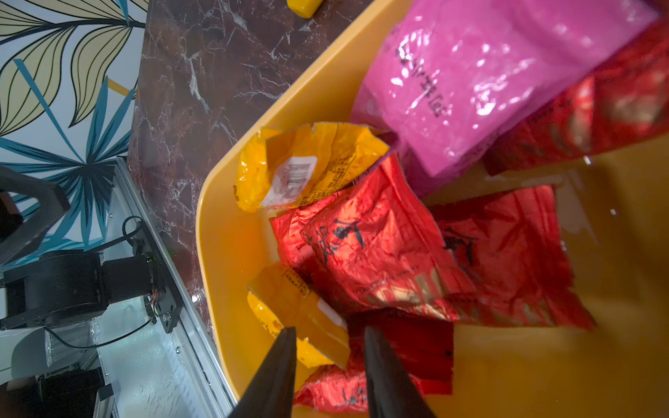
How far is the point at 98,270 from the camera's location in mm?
339

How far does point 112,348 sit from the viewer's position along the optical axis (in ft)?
2.02

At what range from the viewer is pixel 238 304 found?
0.625ft

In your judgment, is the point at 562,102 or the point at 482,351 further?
the point at 482,351

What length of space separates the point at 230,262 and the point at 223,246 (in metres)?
0.01

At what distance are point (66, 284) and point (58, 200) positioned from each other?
257mm

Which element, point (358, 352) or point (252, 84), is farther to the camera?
point (252, 84)

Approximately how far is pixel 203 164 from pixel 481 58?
32.3cm

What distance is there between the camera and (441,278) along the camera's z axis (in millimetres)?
90

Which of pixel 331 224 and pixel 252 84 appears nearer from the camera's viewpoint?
pixel 331 224

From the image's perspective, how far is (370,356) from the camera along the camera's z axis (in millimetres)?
84

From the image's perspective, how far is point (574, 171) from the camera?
107mm

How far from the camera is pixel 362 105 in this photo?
108mm

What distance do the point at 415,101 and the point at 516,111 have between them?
0.094 ft

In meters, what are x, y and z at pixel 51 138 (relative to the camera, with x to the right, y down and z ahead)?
(-0.543, -0.123, 0.460)

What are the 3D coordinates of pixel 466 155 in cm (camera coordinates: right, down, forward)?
(4.6, -1.6, 7.8)

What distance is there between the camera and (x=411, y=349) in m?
0.12
